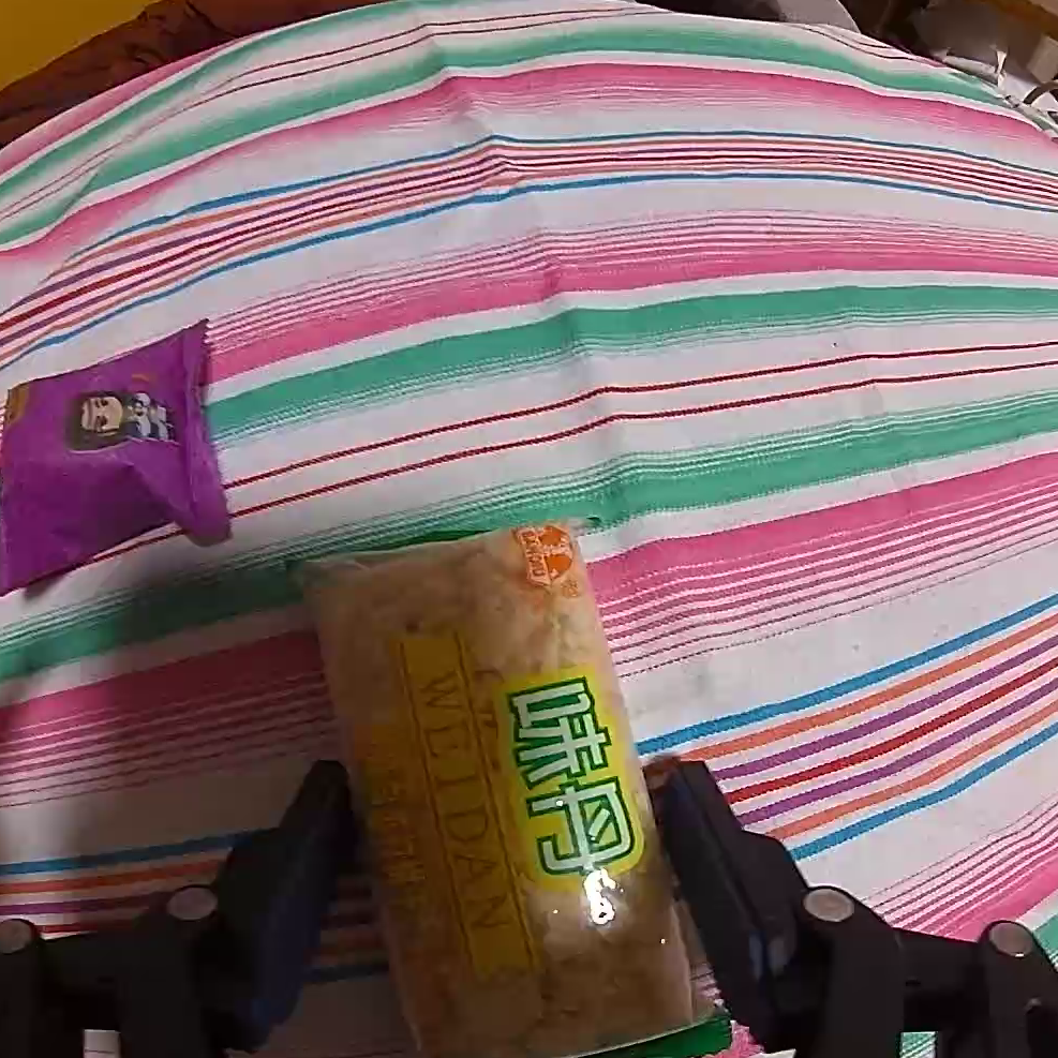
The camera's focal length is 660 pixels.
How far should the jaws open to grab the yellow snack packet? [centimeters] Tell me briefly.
The width across the yellow snack packet works out to 4 cm.

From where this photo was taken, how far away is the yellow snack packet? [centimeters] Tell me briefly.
The camera sees the yellow snack packet at a depth of 10 cm.

